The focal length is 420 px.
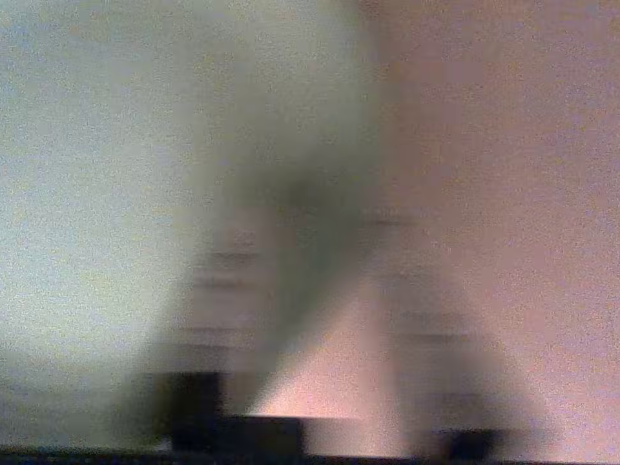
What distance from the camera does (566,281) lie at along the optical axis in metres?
0.136

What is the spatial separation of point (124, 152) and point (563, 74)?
0.491ft

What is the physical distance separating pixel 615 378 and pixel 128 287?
0.155m

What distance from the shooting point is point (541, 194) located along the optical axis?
0.141m

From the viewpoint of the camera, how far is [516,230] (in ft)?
0.458

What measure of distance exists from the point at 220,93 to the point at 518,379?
0.423 feet

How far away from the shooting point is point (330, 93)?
5.08 inches

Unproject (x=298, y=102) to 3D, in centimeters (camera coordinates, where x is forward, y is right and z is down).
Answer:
(13.0, -0.4, -4.0)

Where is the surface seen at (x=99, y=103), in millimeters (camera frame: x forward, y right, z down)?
(132, -70, -42)

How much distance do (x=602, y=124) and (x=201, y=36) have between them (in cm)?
13.5

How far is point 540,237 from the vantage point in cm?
13.9

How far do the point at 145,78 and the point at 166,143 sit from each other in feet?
0.073

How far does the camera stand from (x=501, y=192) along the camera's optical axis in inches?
5.57

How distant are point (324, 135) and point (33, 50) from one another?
99 millimetres

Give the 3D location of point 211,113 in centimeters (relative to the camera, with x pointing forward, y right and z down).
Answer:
(13.2, -3.2, -3.8)

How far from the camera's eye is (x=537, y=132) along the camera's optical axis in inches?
5.67

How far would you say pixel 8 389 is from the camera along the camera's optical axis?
0.134 metres

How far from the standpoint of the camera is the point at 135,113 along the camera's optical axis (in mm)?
132
